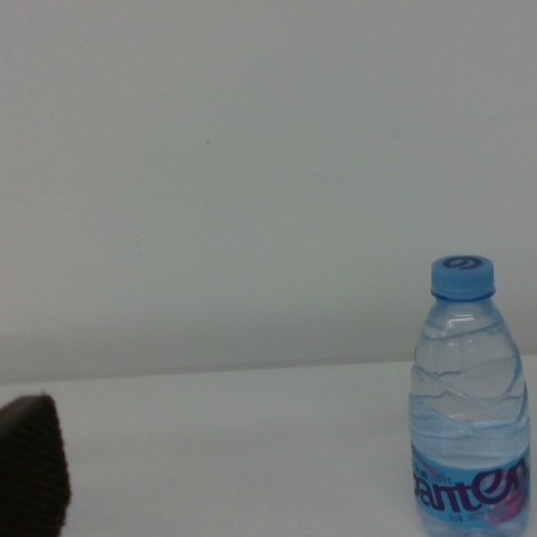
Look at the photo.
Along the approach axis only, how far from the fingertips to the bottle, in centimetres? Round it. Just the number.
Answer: 20
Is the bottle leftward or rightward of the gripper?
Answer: right
